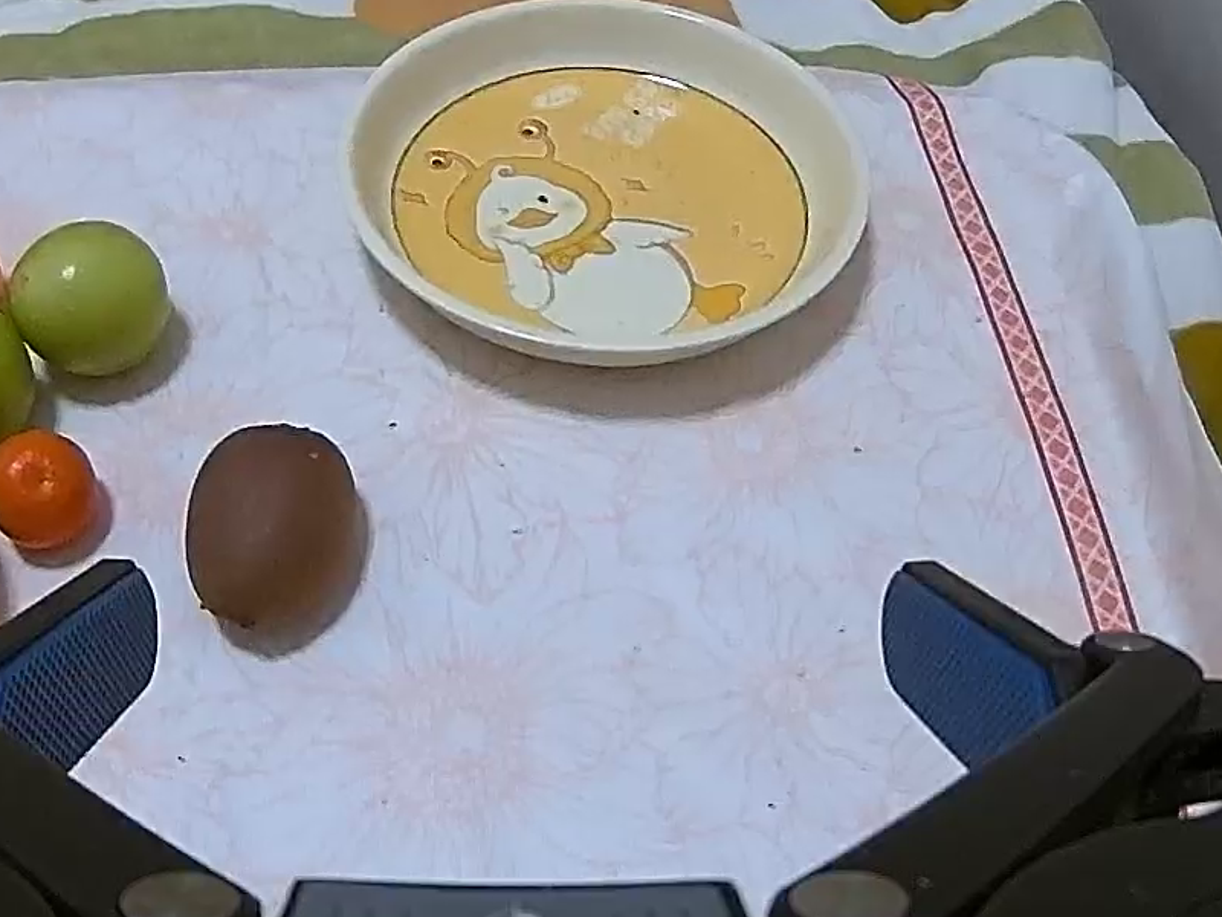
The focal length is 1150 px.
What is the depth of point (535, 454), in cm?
37.7
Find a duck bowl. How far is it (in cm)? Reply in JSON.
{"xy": [613, 184], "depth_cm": 45.7}
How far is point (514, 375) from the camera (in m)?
0.40
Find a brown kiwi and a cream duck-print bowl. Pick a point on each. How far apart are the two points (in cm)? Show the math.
Brown kiwi: at (274, 532), depth ≈ 32.1 cm
Cream duck-print bowl: at (831, 219), depth ≈ 42.4 cm
Difference in the image plane ≈ 21.5 cm
Depth difference = 42.4 - 32.1 = 10.3 cm
Total distance = √(difference in the image plane² + depth difference²) = √(21.5² + 10.3²) = 23.8 cm
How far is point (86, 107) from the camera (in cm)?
50.0
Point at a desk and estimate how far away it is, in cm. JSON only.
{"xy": [648, 586], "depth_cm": 34.4}
